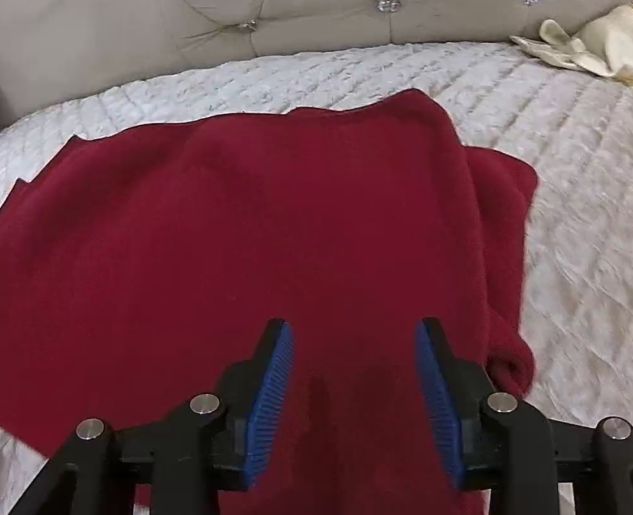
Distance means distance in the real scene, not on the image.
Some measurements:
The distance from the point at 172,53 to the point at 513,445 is 48.2 centimeters.
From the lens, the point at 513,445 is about 6.3 centimeters away.
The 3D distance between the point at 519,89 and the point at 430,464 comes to 29.3 centimeters.
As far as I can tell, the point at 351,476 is 13.1 centimeters from the camera.
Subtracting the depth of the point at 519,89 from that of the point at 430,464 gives -14.9 centimeters.
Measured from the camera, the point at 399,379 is 14.5 centimeters away.
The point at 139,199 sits 23.4 centimeters from the camera.
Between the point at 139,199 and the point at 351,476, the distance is 20.1 centimeters.
